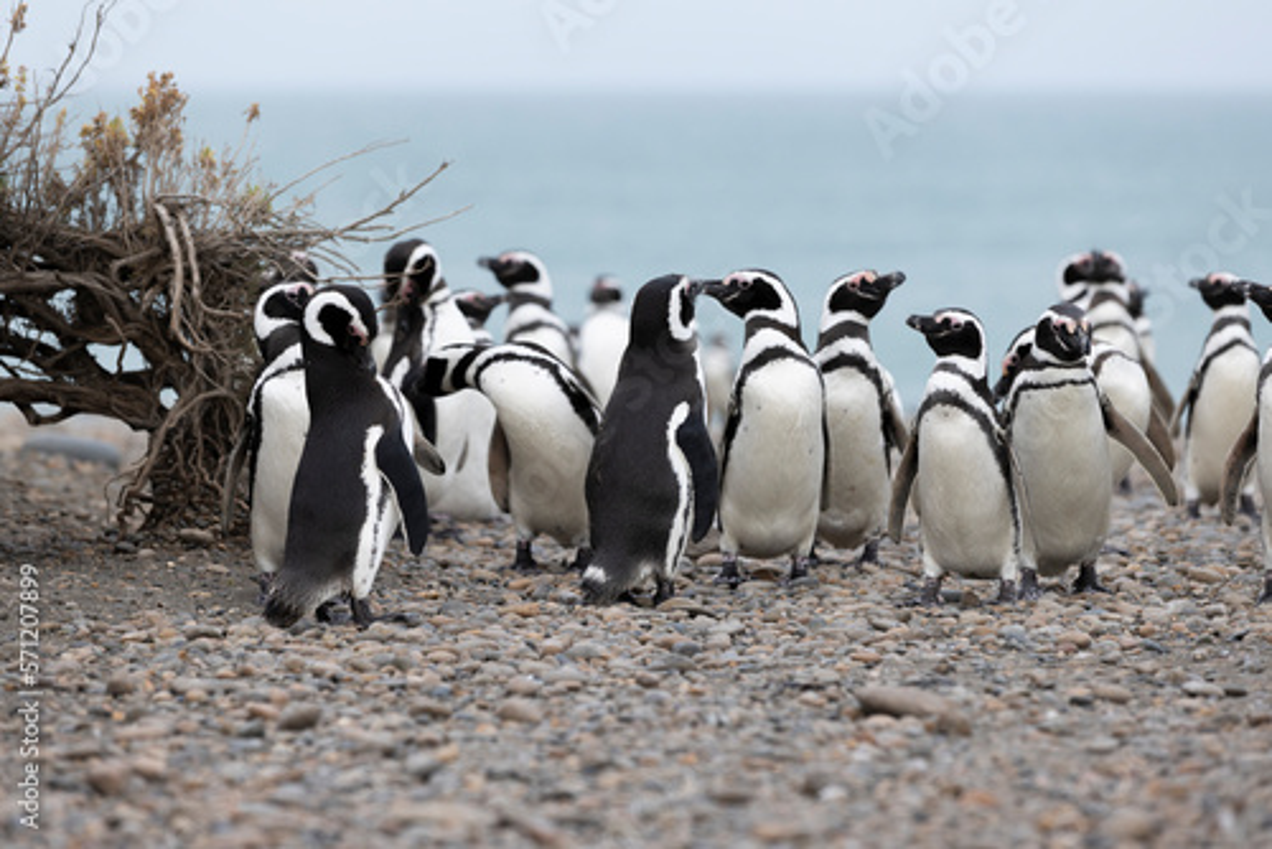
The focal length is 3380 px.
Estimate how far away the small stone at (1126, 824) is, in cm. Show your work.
Opposite edges: (1100, 826), (1160, 824)
True size ≈ 11.2 cm
Size in the image = sqrt((1160 - 1100)^2 + (826 - 824)^2) = 60 px
Distance = focal length * true size / size in the image = 3380 * 11.2 / 60 = 630.9 cm
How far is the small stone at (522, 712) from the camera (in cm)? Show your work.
Opposite edges: (497, 708), (543, 715)
True size ≈ 11.1 cm
Size in the image = sqrt((543 - 497)^2 + (715 - 708)^2) = 47 px
Distance = focal length * true size / size in the image = 3380 * 11.1 / 47 = 798.3 cm
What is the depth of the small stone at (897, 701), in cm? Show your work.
Opposite edges: (855, 698), (951, 705)
True size ≈ 22.9 cm
Size in the image = sqrt((951 - 855)^2 + (705 - 698)^2) = 96 px
Distance = focal length * true size / size in the image = 3380 * 22.9 / 96 = 806.3 cm
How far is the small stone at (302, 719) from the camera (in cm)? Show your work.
Opposite edges: (278, 718), (321, 718)
True size ≈ 10.0 cm
Size in the image = 321 - 278 = 43 px
Distance = focal length * true size / size in the image = 3380 * 10.0 / 43 = 786.0 cm
